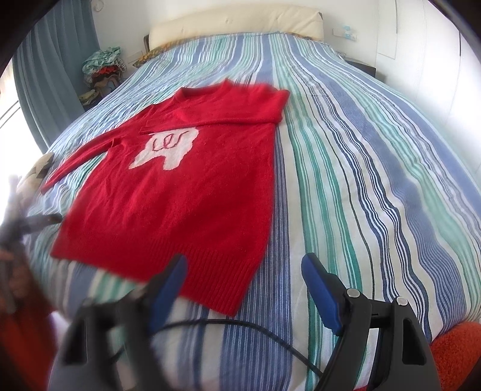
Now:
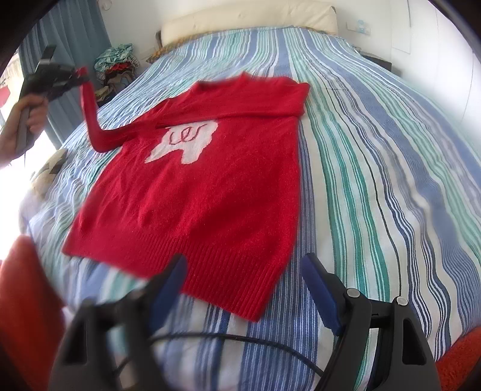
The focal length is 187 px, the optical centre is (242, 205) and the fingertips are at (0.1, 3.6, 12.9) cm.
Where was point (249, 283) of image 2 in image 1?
[226, 280]
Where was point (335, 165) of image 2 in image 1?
[309, 169]
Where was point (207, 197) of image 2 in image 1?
[186, 200]
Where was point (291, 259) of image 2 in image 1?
[264, 257]
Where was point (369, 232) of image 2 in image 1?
[341, 232]
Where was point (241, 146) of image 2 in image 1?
[220, 153]
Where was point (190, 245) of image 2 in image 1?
[170, 246]
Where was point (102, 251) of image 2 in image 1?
[89, 254]
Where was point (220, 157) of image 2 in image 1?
[200, 163]
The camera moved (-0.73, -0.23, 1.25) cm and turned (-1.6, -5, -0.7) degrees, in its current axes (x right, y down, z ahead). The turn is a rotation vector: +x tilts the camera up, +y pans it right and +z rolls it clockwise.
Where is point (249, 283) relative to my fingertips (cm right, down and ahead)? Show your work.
In image 1: (226, 280)
Lens distortion: small
With the camera's turn undone = (226, 280) rotated by (1.6, 5, 0.7) degrees = (242, 274)
Disparity in y = 274 - 283 = -9 px, too small to triangulate
Depth ≈ 13.9 cm
Right of the camera ≈ 0.6 cm
Down from the camera ≈ 6.2 cm
Offset = (right, down, depth) - fingertips = (0.6, 6.2, 13.9) - (0.1, 3.6, 12.9) = (0.5, 2.6, 1.0) cm
Is that point where the fingertips would close? no
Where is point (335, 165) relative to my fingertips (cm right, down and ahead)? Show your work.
In image 1: (309, 169)
Lens distortion: too large to triangulate
Depth ≈ 20.2 cm
Right of the camera ≈ 11.2 cm
Down from the camera ≈ -4.8 cm
Offset = (right, down, depth) - fingertips = (11.2, -4.8, 20.2) - (0.1, 3.6, 12.9) = (11.1, -8.4, 7.3) cm
Is that point where the fingertips would close? no
